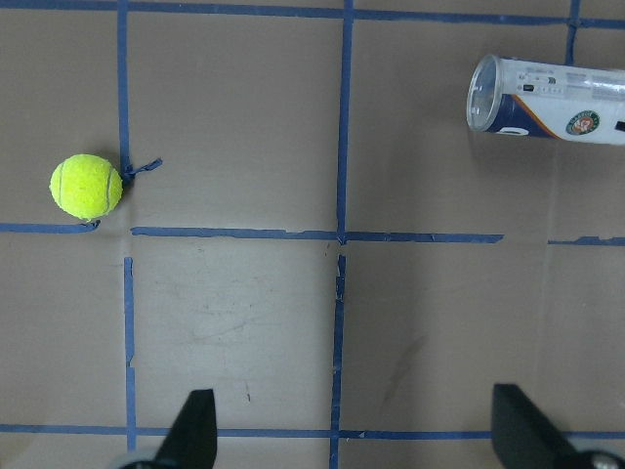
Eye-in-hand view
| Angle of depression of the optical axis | 83 deg |
